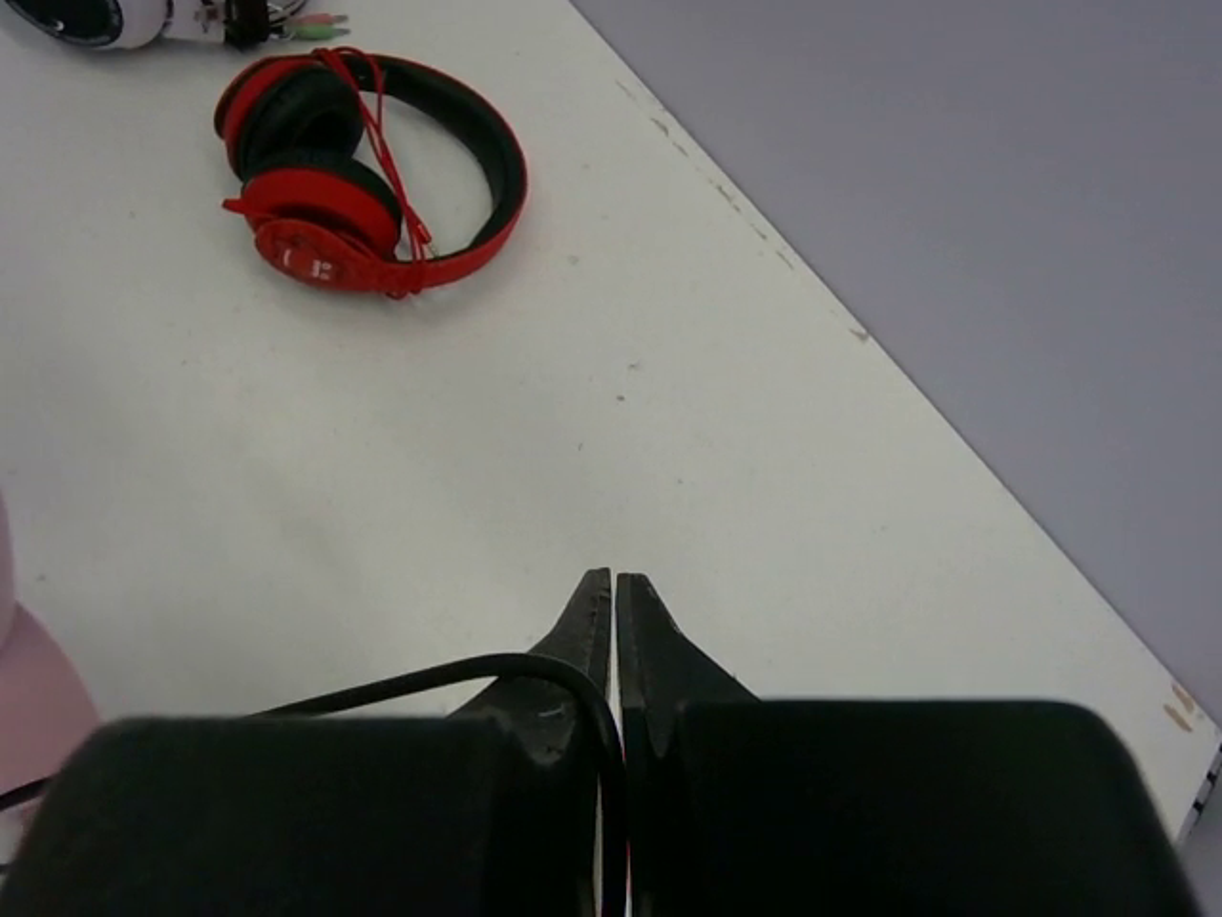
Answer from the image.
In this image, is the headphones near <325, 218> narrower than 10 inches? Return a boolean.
True
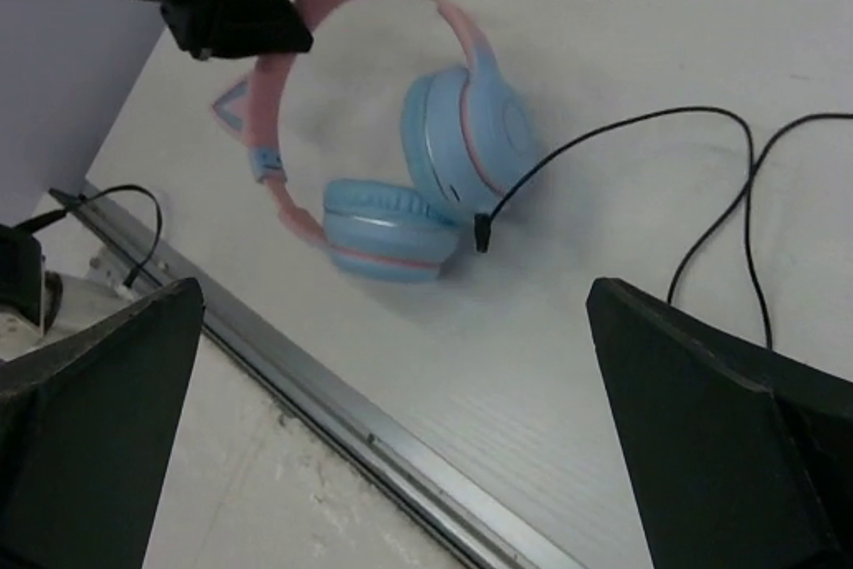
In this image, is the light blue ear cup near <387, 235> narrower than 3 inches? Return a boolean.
True
